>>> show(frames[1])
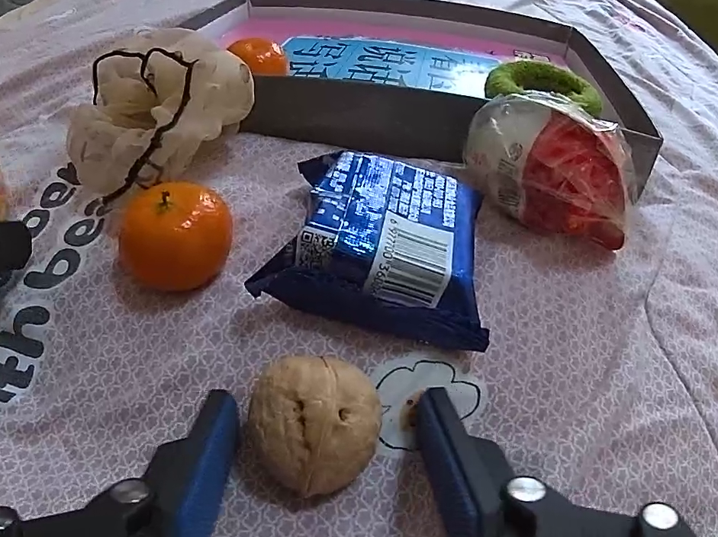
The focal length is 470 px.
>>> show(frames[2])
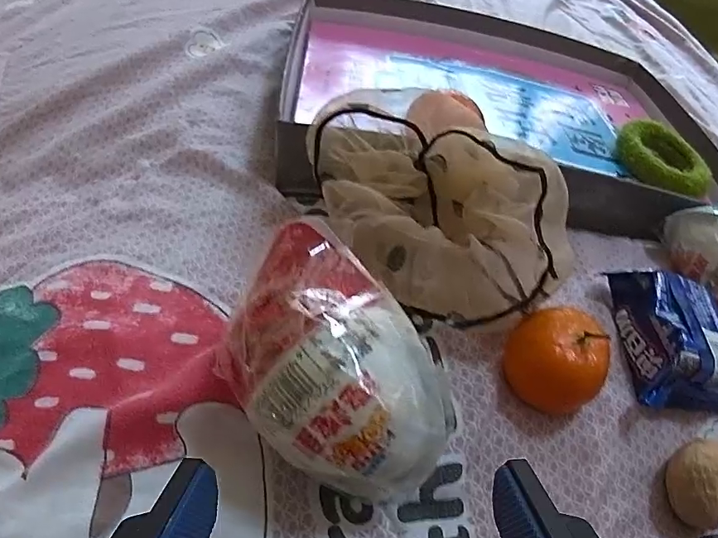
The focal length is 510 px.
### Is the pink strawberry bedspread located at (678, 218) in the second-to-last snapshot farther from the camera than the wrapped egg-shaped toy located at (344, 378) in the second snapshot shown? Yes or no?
Yes

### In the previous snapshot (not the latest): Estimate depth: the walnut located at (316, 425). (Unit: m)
0.098

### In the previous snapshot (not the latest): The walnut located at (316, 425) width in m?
0.031

